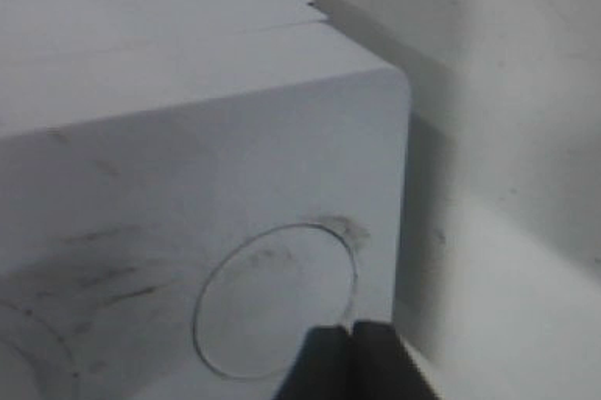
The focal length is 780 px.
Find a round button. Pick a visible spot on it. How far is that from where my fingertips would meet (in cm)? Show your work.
Where the fingertips would meet: pixel (345, 383), depth ≈ 12.0 cm
Round button: pixel (276, 301), depth ≈ 15.2 cm
Ahead = object depth - fingertip depth = 15.2 - 12.0 = 3.2 cm
Right of the fingertips ≈ -1.4 cm
Down from the fingertips ≈ -0.8 cm
Straight-line distance = sqrt(ahead^2 + right^2 + down^2) = sqrt(3.2^2 + (-1.4)^2 + (-0.8)^2) = 3.6 cm
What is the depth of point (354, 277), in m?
0.161
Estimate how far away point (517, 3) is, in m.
0.144
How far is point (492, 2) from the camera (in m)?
0.150
